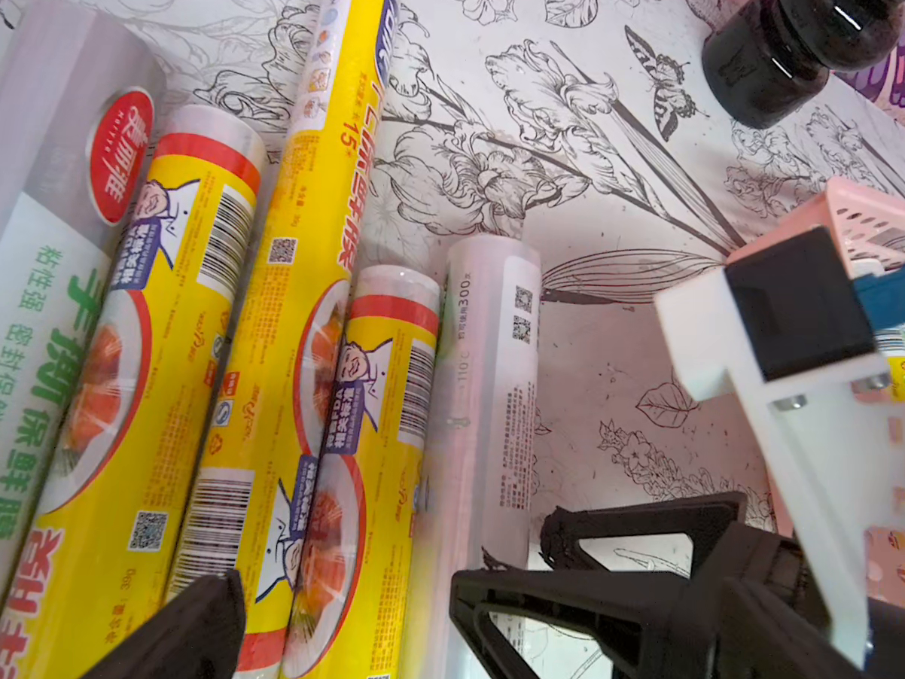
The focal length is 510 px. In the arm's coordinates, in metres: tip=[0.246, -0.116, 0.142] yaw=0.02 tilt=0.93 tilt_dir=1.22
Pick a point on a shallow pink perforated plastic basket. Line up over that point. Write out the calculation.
Shallow pink perforated plastic basket: at (878, 226)
Spot straight below the gripper: (361, 572)
Gap right in the image ≈ 0.310 m
Gap up in the image ≈ 0.183 m
Image right, in the arm's axes = (cos(yaw), sin(yaw)) = (cos(0.02), sin(0.02)) = (1.000, 0.020)
Image up, in the arm's axes = (-sin(yaw), cos(yaw)) = (-0.020, 1.000)
Move = gap right × image right + gap up × image up = 0.310 × (1.000, 0.020) + 0.183 × (-0.020, 1.000) = (0.306, 0.189) m
Target = tip + move = (0.246, -0.116) + (0.306, 0.189) = (0.552, 0.073) m
Length of the move = √(0.306² + 0.189²) = 0.360 m
Lined up before the move (within 0.02 m)? 0.360 ≥ 0.02, so no
